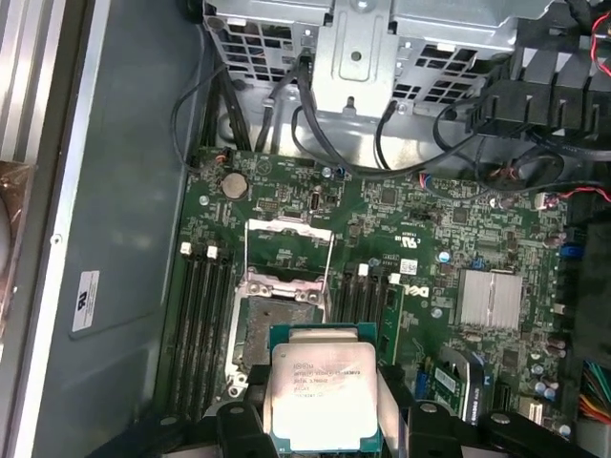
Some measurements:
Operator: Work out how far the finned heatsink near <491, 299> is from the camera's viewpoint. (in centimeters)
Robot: It's 28.6 cm away.
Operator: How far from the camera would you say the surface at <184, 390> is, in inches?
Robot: Roughly 11.6 in.
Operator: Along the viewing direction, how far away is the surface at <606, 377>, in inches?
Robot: I'd estimate 10.2 in.
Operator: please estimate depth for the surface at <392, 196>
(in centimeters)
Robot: It's about 30.2 cm away.
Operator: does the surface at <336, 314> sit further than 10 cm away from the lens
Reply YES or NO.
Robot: YES
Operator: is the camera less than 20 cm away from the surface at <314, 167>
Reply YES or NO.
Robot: NO
